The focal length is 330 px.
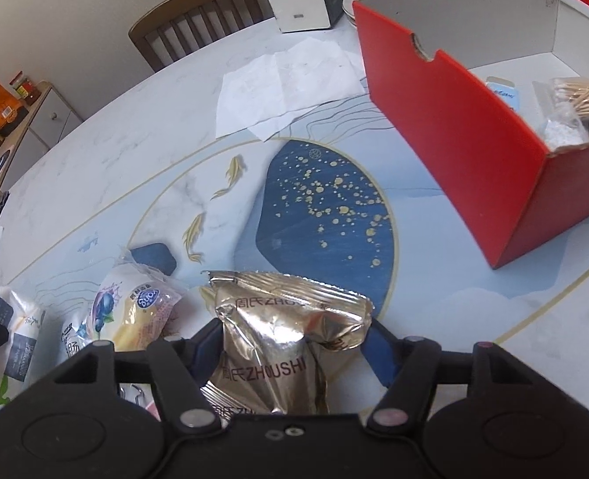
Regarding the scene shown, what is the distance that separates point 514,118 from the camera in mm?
111

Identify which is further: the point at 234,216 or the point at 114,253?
the point at 114,253

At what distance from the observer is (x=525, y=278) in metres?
0.18

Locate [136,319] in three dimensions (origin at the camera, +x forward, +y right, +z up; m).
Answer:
(0.202, -0.109, -0.055)

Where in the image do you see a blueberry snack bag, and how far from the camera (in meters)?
[136,312], 0.202 meters

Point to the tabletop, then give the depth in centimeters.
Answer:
[544, 321], 16.0 centimeters

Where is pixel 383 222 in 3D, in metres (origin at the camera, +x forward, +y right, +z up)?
(0.231, 0.064, 0.012)

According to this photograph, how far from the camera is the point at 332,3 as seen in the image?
15.16 inches

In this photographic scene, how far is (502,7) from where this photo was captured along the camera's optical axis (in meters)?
0.22

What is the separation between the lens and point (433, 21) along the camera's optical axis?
0.772 feet

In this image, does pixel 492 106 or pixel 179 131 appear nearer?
pixel 492 106

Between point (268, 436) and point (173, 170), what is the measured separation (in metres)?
0.33

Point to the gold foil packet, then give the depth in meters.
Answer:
(276, 343), 0.126 meters

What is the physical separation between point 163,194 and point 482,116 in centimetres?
29.4

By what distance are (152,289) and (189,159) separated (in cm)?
17.5

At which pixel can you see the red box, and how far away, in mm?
[456,136], 173 mm

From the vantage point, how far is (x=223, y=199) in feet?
0.95

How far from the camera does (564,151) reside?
0.315 feet

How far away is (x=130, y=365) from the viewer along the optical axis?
0.08m

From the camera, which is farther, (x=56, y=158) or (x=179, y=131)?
(x=56, y=158)

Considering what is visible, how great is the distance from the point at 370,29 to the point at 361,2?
0.03m
